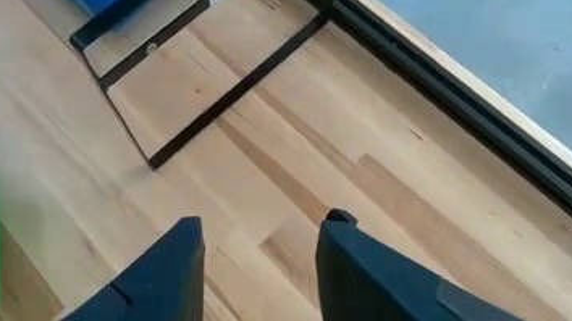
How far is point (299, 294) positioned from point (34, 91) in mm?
282

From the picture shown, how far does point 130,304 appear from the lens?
66 millimetres

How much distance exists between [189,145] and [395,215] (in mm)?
169

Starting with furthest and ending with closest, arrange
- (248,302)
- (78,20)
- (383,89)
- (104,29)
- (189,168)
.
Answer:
(383,89), (189,168), (248,302), (78,20), (104,29)

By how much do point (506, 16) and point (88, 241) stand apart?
1.450 meters

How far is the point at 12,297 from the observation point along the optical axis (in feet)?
1.220

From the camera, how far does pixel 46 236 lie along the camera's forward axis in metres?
0.390

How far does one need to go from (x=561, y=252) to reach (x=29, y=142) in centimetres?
42.0

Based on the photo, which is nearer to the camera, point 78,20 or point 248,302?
point 78,20

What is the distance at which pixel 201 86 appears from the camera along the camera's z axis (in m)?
0.443

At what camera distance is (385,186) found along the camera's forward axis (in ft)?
1.380

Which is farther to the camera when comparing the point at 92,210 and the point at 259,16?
the point at 259,16

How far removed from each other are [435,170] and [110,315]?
15.32 inches

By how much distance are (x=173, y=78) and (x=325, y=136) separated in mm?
139

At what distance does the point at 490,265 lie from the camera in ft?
1.324

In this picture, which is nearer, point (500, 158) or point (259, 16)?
point (500, 158)

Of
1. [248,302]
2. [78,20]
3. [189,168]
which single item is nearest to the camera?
[78,20]

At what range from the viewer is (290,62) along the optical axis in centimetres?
45.6

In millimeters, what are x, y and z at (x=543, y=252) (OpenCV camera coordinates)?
(185, 67, 409)

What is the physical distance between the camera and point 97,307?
65 millimetres

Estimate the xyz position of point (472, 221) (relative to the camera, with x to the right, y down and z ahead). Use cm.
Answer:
(13.7, 4.6, 41.5)

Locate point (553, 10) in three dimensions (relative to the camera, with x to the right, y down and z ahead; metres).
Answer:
(0.736, -0.420, 1.552)

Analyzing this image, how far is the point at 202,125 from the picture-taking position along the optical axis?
0.429 meters
